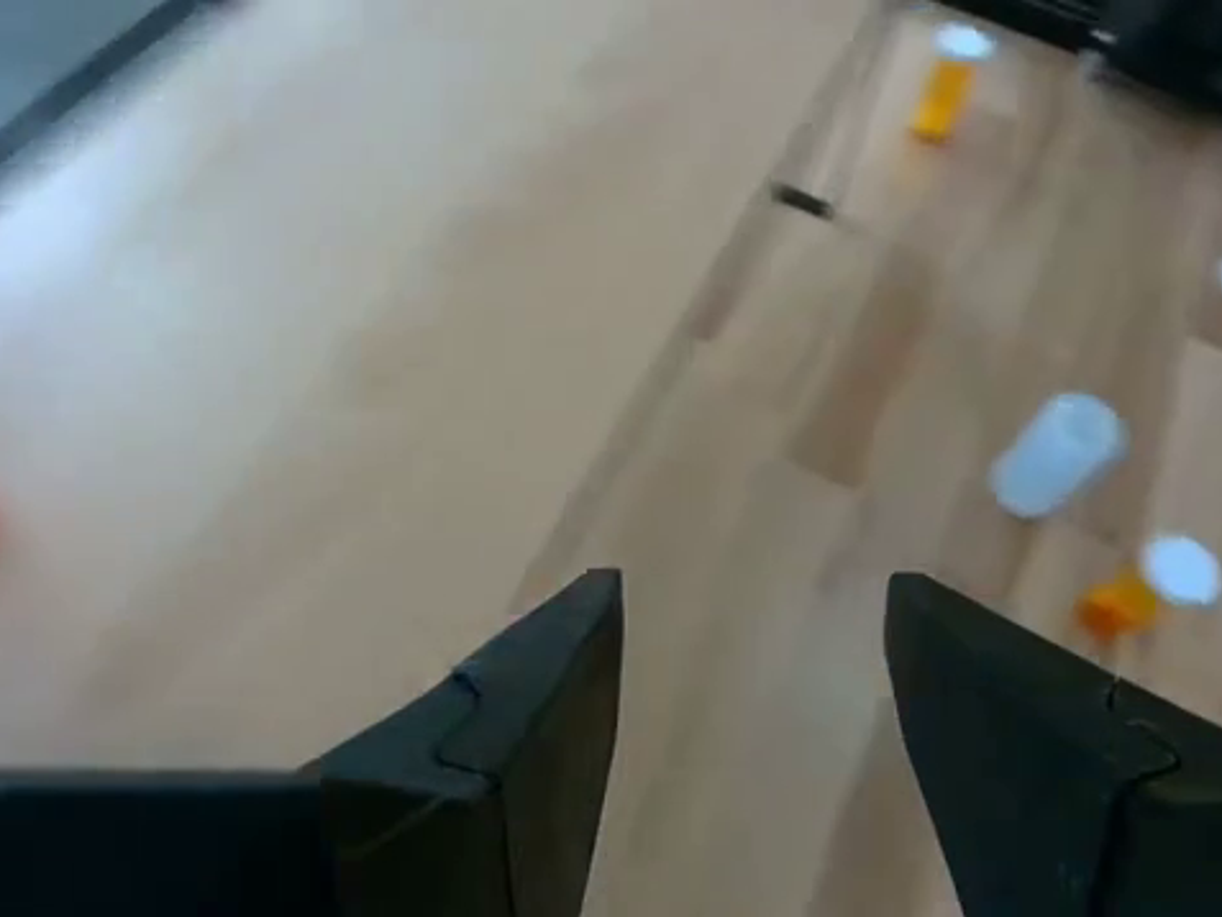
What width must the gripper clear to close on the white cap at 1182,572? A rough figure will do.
3 cm.

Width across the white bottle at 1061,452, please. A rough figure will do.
3 cm.

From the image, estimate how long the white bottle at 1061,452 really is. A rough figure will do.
7 cm.

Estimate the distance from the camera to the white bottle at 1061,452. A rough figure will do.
34 cm.

